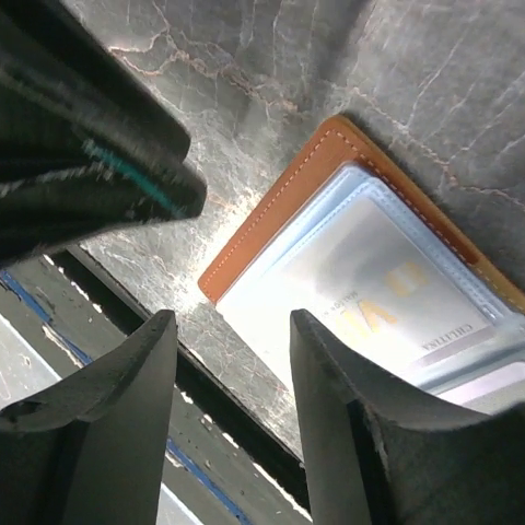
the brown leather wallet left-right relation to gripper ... right
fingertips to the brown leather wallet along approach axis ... 3 centimetres
